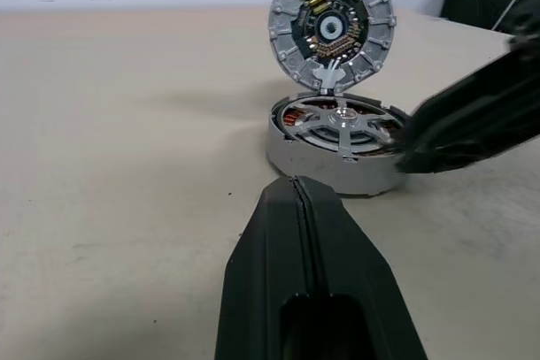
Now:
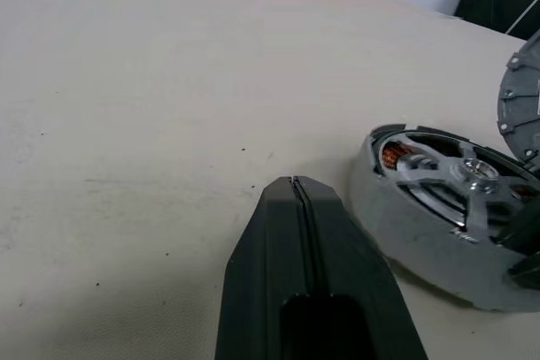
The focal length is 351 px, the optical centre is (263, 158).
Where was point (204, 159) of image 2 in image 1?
[191, 209]
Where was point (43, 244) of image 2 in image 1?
[33, 322]
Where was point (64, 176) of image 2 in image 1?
[52, 244]
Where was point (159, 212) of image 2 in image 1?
[147, 274]
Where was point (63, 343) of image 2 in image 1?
out of view
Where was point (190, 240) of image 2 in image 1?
[178, 301]
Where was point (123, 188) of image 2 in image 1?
[111, 251]
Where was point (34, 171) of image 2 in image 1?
[24, 242]
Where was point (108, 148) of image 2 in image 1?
[95, 208]
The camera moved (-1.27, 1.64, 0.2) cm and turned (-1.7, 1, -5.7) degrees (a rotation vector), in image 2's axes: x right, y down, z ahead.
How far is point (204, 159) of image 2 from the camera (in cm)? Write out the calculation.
Same point in image 1: (191, 209)
Lens distortion: small
Without the rotation = (191, 209) rotated by (1.7, -1, 5.7) degrees = (181, 191)
Parallax in y = 191 - 159 = 32 px
Pixels from centre = 191 - 158 = 33 px
Depth = (focal length * move down - pixels from centre * move ahead) / parallax = (351 * 1.64 - 33 * 0.2) / 32 = (575.64 - 6.6) / 32 = 569.04 / 32 = 17.8 cm
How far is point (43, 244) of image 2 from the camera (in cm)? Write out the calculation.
Same point in image 1: (33, 322)
Lens distortion: small
Without the rotation = (33, 322) rotated by (1.7, -1, 5.7) degrees = (12, 288)
Parallax in y = 288 - 244 = 44 px
Pixels from centre = 288 - 158 = 130 px
Depth = (focal length * move down - pixels from centre * move ahead) / parallax = (351 * 1.64 - 130 * 0.2) / 44 = (575.64 - 26) / 44 = 549.64 / 44 = 12.5 cm
